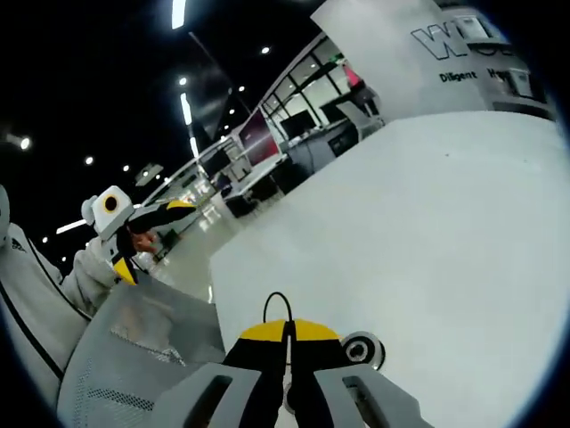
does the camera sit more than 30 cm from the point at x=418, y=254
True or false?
false

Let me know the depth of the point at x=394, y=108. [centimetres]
roughly 162.1 cm

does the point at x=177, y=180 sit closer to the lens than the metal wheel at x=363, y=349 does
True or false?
false

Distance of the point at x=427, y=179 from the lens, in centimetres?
roughly 28.4 cm

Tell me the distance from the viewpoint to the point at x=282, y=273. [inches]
roughly 12.2 in

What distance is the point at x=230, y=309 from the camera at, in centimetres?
roughly 29.8 cm

